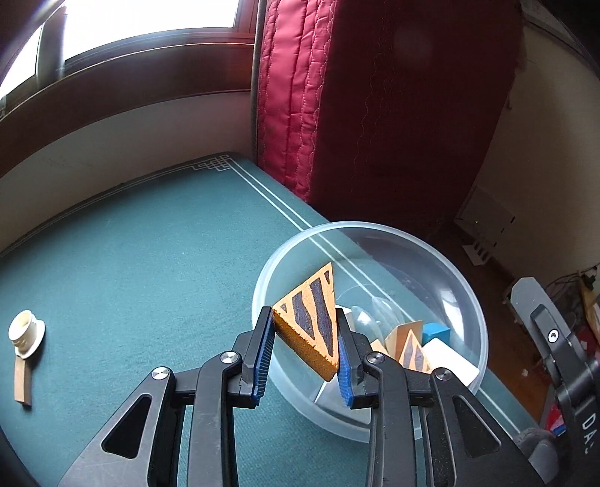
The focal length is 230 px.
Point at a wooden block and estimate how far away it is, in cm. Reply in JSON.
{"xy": [305, 320], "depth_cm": 9.9}
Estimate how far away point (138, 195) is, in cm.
32.4
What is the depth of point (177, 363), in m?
0.156
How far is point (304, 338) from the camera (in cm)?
9.3
